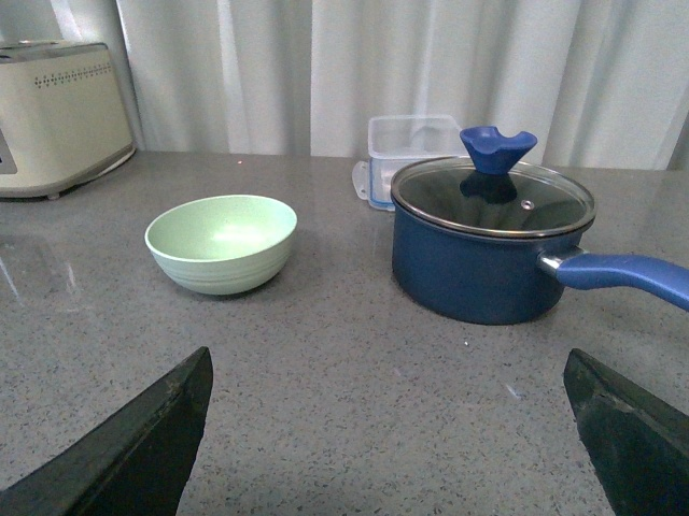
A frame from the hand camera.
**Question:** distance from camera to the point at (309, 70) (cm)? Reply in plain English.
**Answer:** I'd say 68.1 centimeters.

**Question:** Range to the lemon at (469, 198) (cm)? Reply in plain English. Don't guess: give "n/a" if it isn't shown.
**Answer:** n/a

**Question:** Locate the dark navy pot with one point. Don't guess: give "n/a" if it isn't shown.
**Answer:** (490, 249)

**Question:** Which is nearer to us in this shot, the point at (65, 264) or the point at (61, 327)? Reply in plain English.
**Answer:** The point at (61, 327) is closest.

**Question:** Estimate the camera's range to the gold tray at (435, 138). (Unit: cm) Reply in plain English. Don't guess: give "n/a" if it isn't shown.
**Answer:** n/a

